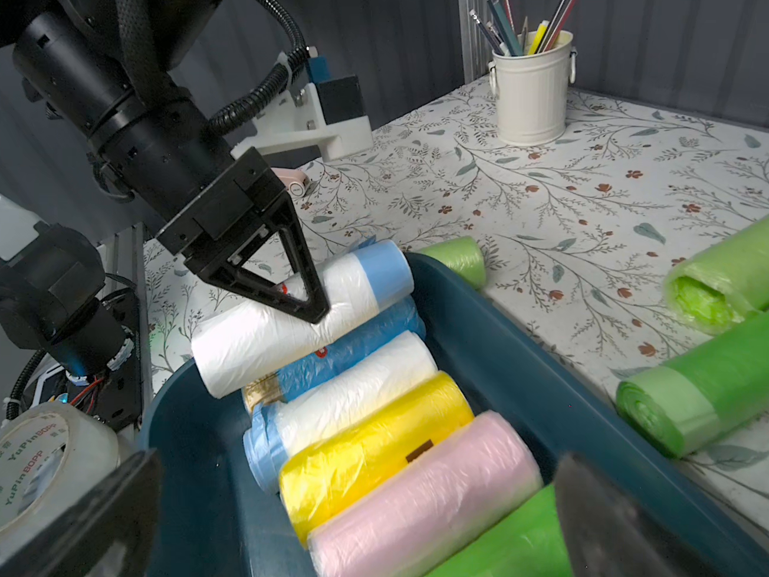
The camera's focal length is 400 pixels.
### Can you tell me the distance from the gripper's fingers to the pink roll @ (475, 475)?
14.9 centimeters

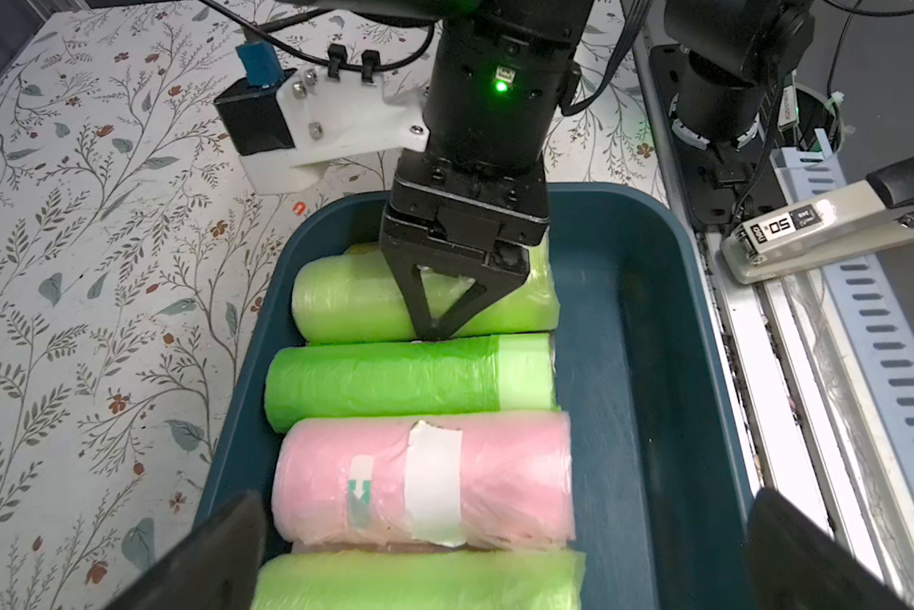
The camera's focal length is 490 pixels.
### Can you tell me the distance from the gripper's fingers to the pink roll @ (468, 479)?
12.1 centimeters

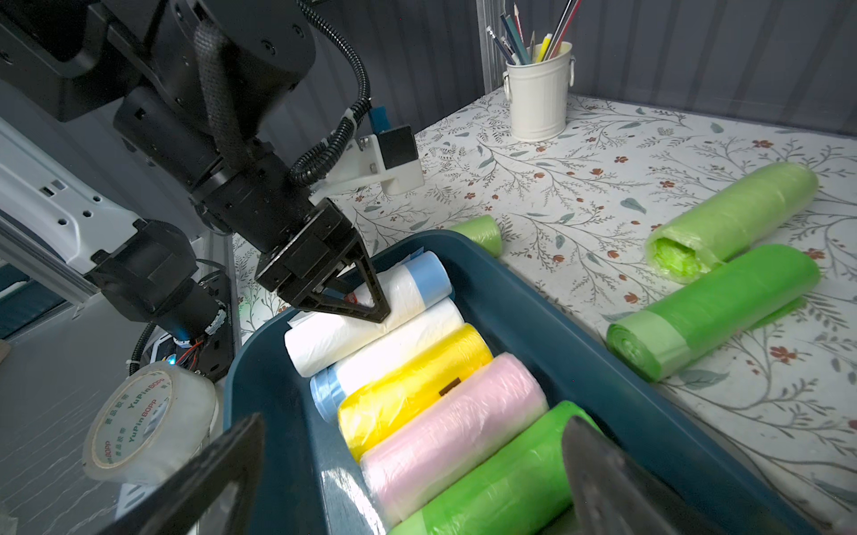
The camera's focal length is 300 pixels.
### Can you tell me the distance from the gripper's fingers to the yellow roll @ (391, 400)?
14.0 centimeters

